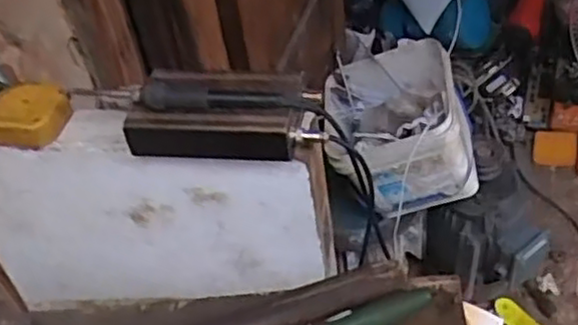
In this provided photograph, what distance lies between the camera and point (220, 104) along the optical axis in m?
0.607

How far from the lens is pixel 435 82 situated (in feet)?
3.919

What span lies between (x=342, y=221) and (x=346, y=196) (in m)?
0.056

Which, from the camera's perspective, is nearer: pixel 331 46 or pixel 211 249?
pixel 211 249

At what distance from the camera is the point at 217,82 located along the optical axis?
62.3cm

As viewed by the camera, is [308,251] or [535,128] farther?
[535,128]

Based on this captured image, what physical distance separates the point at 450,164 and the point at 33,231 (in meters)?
0.648

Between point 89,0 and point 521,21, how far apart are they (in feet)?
4.258

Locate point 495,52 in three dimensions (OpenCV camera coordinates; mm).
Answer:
(546, -292, 1846)

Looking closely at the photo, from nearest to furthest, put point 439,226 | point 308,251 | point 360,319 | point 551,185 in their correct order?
point 360,319, point 308,251, point 439,226, point 551,185

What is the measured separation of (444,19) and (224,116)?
49.08 inches

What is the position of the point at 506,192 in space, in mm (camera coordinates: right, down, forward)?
(401, 55, 1284)

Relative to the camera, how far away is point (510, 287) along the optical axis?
1.424m

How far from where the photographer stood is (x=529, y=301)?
141.9 cm

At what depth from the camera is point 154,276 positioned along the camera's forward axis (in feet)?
2.570

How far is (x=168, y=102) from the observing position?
614mm

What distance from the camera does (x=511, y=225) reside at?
4.309 ft

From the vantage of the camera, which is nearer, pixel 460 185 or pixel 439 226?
pixel 460 185

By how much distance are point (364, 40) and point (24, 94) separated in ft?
3.784

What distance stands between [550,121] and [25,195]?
137.4 cm

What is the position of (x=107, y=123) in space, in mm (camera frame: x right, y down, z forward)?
(-168, -36, 683)

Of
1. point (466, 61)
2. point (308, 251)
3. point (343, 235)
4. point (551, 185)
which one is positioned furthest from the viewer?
point (466, 61)

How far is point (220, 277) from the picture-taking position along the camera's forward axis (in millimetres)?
765
